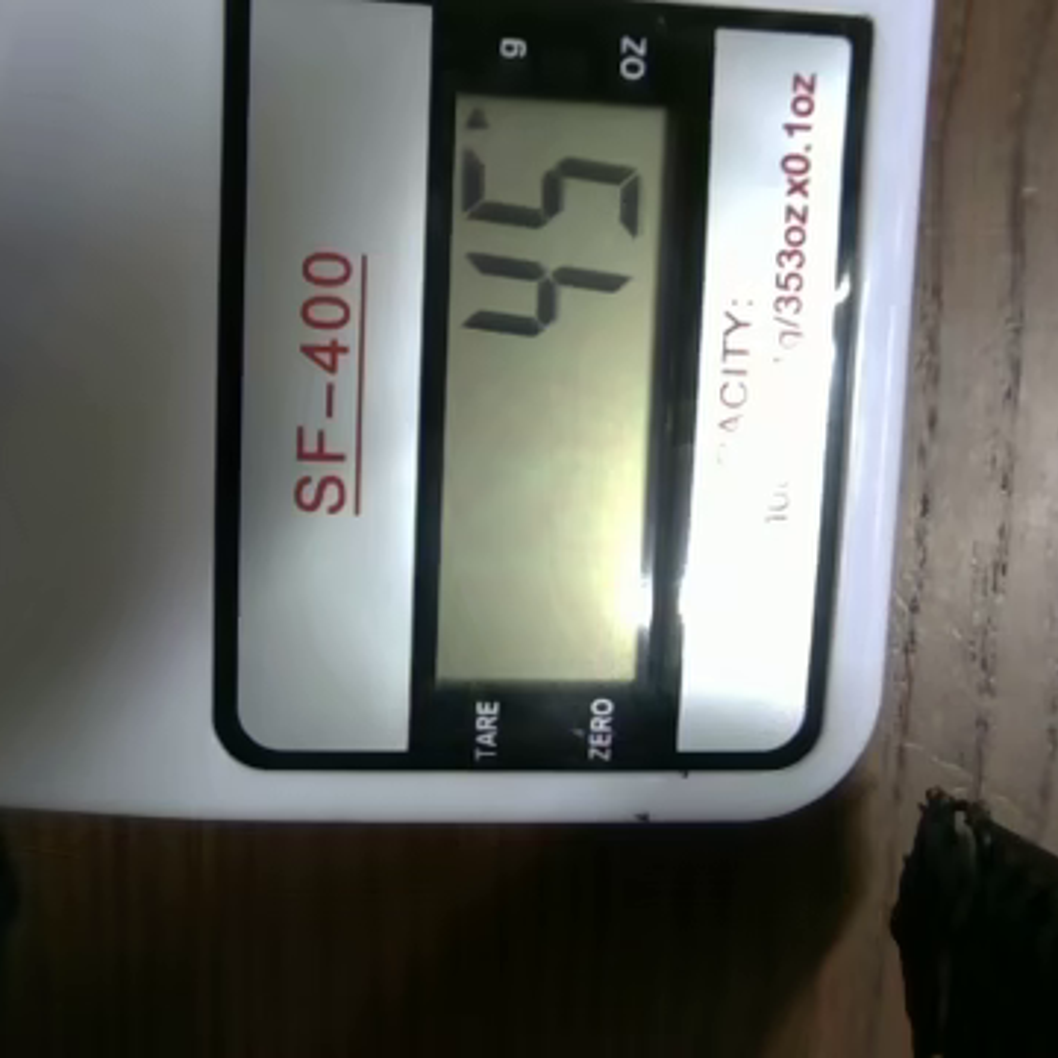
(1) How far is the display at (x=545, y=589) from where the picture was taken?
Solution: 8.8 cm
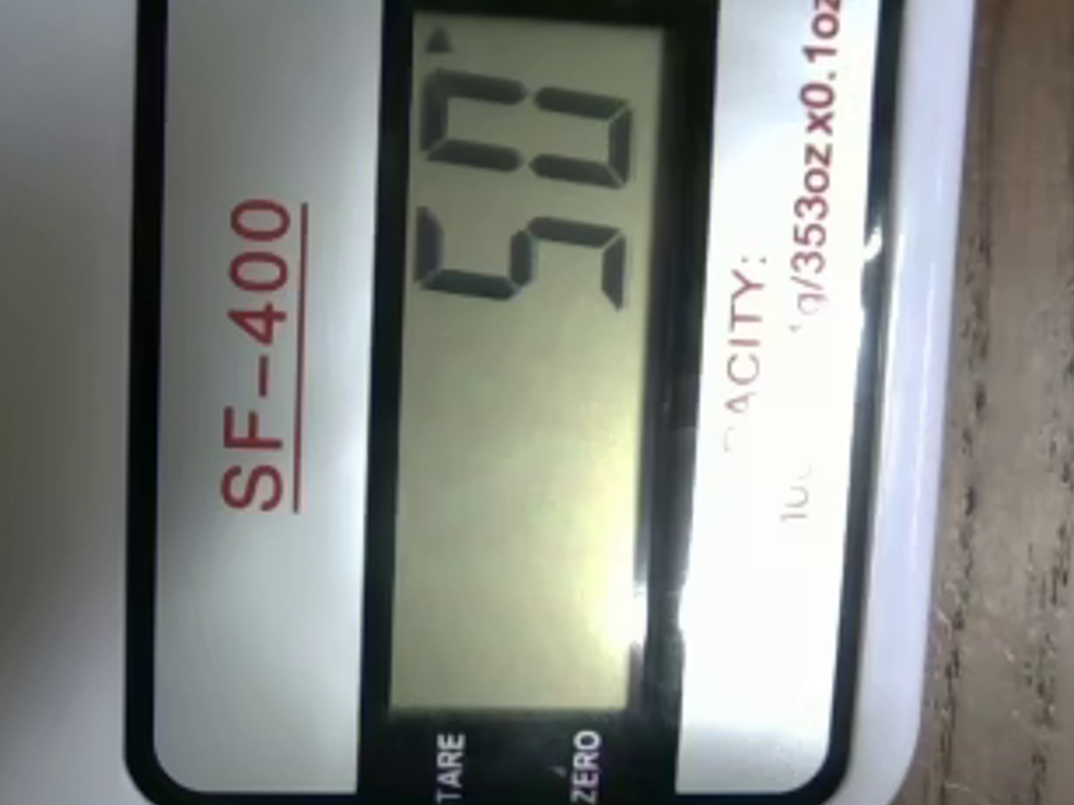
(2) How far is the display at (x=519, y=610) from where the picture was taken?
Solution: 8.9 cm
